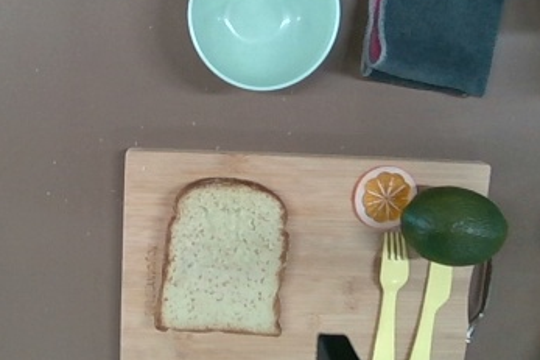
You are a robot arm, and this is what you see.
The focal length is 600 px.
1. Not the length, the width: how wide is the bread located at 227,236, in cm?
Something like 10.7 cm.
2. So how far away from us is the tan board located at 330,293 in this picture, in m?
The camera is 0.556 m from the tan board located at 330,293.
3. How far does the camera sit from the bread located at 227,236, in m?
It's 0.533 m away.
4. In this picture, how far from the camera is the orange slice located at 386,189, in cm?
Maybe 53.4 cm.
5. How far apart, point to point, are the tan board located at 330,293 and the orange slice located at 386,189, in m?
My estimate is 0.110 m.
